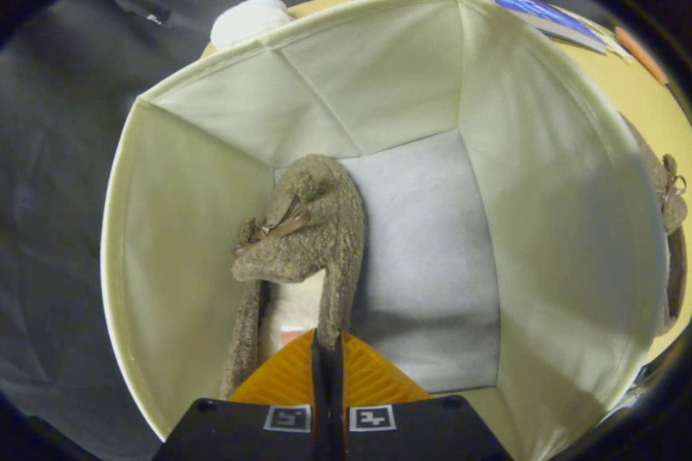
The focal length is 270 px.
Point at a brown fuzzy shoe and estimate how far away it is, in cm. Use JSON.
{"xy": [304, 241], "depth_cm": 15.1}
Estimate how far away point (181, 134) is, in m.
0.138
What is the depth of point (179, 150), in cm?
13.8
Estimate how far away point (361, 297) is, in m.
0.211
